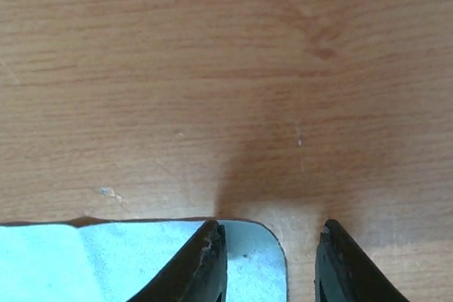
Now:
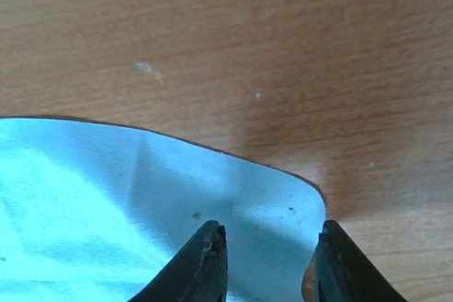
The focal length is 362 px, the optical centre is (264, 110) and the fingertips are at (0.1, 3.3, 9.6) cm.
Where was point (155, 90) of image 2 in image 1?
[117, 212]
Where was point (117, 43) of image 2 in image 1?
[82, 169]
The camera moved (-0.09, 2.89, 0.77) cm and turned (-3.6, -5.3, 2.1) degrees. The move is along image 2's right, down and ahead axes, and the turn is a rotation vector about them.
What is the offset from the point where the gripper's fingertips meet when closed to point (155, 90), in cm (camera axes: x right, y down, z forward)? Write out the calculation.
In image 1: (117, 212)
Lens distortion: small
Without the rotation = (117, 212) rotated by (3.6, 5.3, -2.1) degrees = (160, 189)
Parallax in y = 189 - 90 = 99 px
Pixels from centre = 189 - 110 = 79 px
Depth = (focal length × move down - pixels from centre × move ahead) / parallax = (362 × 2.89 - 79 × 0.77) / 99 = (1046.18 - 60.83) / 99 = 985.35 / 99 = 10.0 cm
Right of the camera = (x - centre x) × depth / focal length = (155 - 264) × 10.0 / 362 = -3.0 cm
Down from the camera = (y - centre y) × depth / focal length = (90 - 110) × 10.0 / 362 = -0.6 cm
Offset = (right, down, depth) - fingertips = (-3.0, -0.6, 10.0) - (0.1, 3.3, 9.6) = (-3.1, -3.9, 0.4) cm
Between the fingers? no
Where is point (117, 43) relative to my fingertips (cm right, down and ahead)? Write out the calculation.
In image 1: (82, 169)
Lens distortion: small
Without the rotation = (82, 169) rotated by (3.6, 5.3, -2.1) degrees = (125, 150)
Parallax in y = 150 - 43 = 107 px
Pixels from centre = 150 - 110 = 40 px
Depth = (focal length × move down - pixels from centre × move ahead) / parallax = (362 × 2.89 - 40 × 0.77) / 107 = (1046.18 - 30.8) / 107 = 1015.38 / 107 = 9.5 cm
Right of the camera = (x - centre x) × depth / focal length = (117 - 264) × 9.5 / 362 = -3.9 cm
Down from the camera = (y - centre y) × depth / focal length = (43 - 110) × 9.5 / 362 = -1.8 cm
Offset = (right, down, depth) - fingertips = (-3.9, -1.8, 9.5) - (0.1, 3.3, 9.6) = (-4.0, -5.1, -0.1) cm
Between the fingers? no
